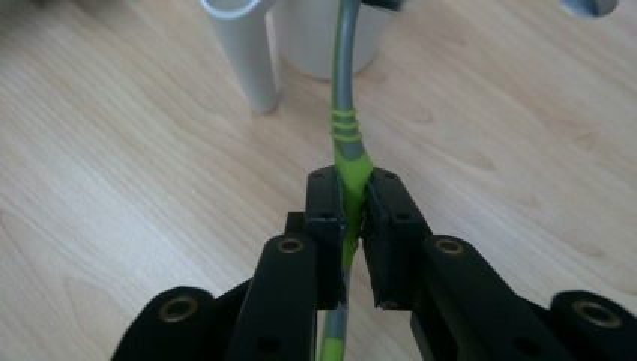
Is the toothbrush at [343, 98] at a shallower depth than the surface at [143, 107]? Format: JSON

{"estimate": true}

Is the surface at [486, 268] at a shallower depth than the surface at [287, 196]? Format: JSON

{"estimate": true}

Is the surface at [433, 324] at a shallower depth than the surface at [314, 94]? Format: JSON

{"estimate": true}

dist the surface at [443, 172] to the surface at [143, 107], in inches? Format: JSON

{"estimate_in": 7.8}

i need the depth for the surface at [238, 233]
Give it in inches. Format: JSON

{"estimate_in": 7.7}

i need the depth for the surface at [443, 172]
Give it in inches. Format: JSON

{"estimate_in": 8.2}

I'd like to know the distance between the surface at [314, 94] and the surface at [238, 233]. Give it in inches. Format: JSON

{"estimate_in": 4.0}

How far is the toothbrush at [343, 98] away from the surface at [486, 268], in inches? Format: JSON

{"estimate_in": 2.2}

